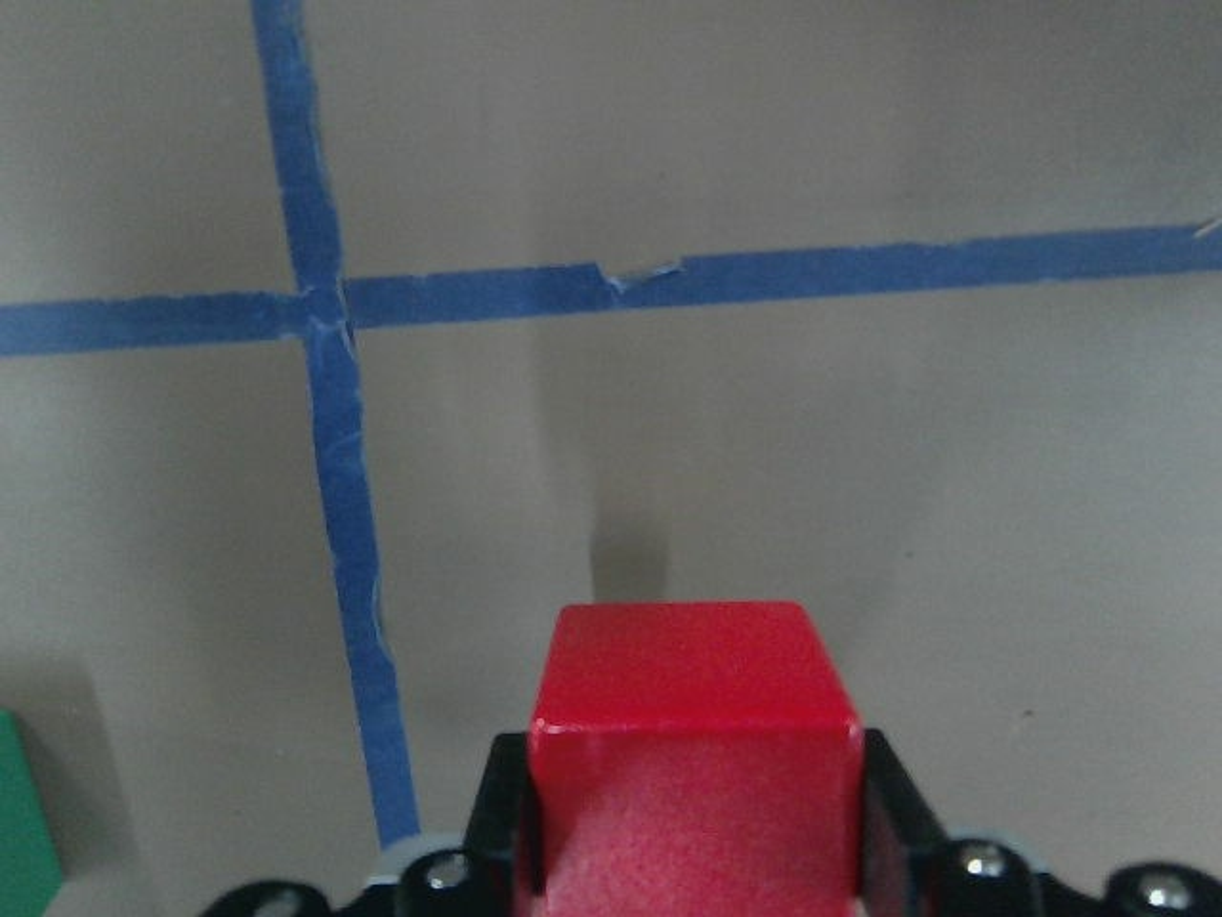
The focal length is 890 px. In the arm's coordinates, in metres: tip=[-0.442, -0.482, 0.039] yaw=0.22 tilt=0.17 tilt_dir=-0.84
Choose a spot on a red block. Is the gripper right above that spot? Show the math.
Red block: pixel (697, 730)
Where the gripper would land: (684, 779)
Error right in the image: about -0.002 m
Error up in the image: about 0.023 m
Image right, in the arm's axes = (cos(yaw), sin(yaw)) = (cos(0.22), sin(0.22)) = (0.976, 0.218)
Image up, in the arm's axes = (-sin(yaw), cos(yaw)) = (-0.218, 0.976)
Move = error right * image right + error up * image up = -0.002 * (0.976, 0.218) + 0.023 * (-0.218, 0.976) = (-0.007, 0.022) m
New position = tip + move = (-0.442, -0.482) + (-0.007, 0.022) = (-0.449, -0.460) m
Distance to move = sqrt((-0.007)^2 + 0.022^2) = 0.023 m
Lined up (within 0.02 m)? 0.023 >= 0.02, so no
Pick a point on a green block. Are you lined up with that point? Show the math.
Green block: pixel (31, 877)
Where the gripper would land: (684, 779)
Error right in the image: about -0.141 m
Error up in the image: about -0.039 m
Image right, in the arm's axes = (cos(yaw), sin(yaw)) = (cos(0.22), sin(0.22)) = (0.976, 0.218)
Image up, in the arm's axes = (-sin(yaw), cos(yaw)) = (-0.218, 0.976)
Move = error right * image right + error up * image up = -0.141 * (0.976, 0.218) + (-0.039) * (-0.218, 0.976) = (-0.129, -0.069) m
New position = tip + move = (-0.442, -0.482) + (-0.129, -0.069) = (-0.571, -0.551) m
Distance to move = sqrt((-0.129)^2 + (-0.069)^2) = 0.146 m
Lined up (within 0.02 m)? 0.146 >= 0.02, so no
